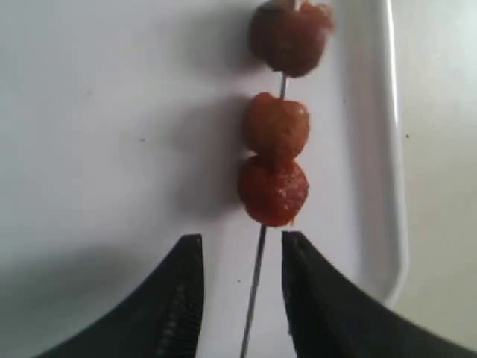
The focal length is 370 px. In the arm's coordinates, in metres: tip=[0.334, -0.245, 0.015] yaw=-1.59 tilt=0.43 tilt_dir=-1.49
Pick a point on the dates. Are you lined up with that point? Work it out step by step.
Dates: pixel (275, 126)
Spot straight below the gripper: (214, 227)
Gap right in the image ≈ 0.016 m
Gap up in the image ≈ 0.041 m
Image right, in the arm's axes = (cos(yaw), sin(yaw)) = (cos(-1.59), sin(-1.59)) = (-0.019, -1.000)
Image up, in the arm's axes = (-sin(yaw), cos(yaw)) = (1.000, -0.019)
Move = gap right · image right + gap up · image up = 0.016 · (-0.019, -1.000) + 0.041 · (1.000, -0.019) = (0.041, -0.017) m
New position = tip + move = (0.334, -0.245) + (0.041, -0.017) = (0.375, -0.262) m
Distance to move = √(0.041² + (-0.017)²) = 0.044 m
Lined up (within 0.02 m)? 0.044 ≥ 0.02, so no
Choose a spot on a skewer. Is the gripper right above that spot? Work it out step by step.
Skewer: pixel (256, 280)
Spot straight below the gripper: (214, 227)
Gap right in the image ≈ 0.018 m
Gap up in the image ≈ -0.029 m
Image right, in the arm's axes = (cos(yaw), sin(yaw)) = (cos(-1.59), sin(-1.59)) = (-0.019, -1.000)
Image up, in the arm's axes = (-sin(yaw), cos(yaw)) = (1.000, -0.019)
Move = gap right · image right + gap up · image up = 0.018 · (-0.019, -1.000) + (-0.029) · (1.000, -0.019) = (-0.029, -0.017) m
New position = tip + move = (0.334, -0.245) + (-0.029, -0.017) = (0.305, -0.262) m
Distance to move = √((-0.029)² + (-0.017)²) = 0.034 m
Lined up (within 0.02 m)? 0.034 ≥ 0.02, so no
